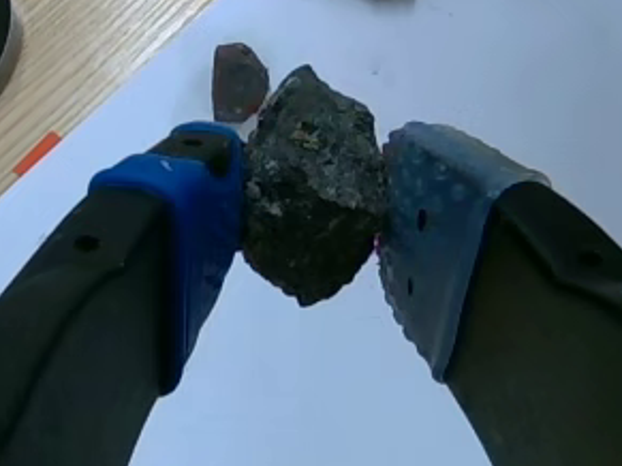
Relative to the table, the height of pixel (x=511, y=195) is 0.167 metres.
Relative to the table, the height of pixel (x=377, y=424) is 0.000 metres.
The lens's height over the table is 0.271 metres.
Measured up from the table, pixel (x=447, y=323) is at 0.149 metres.
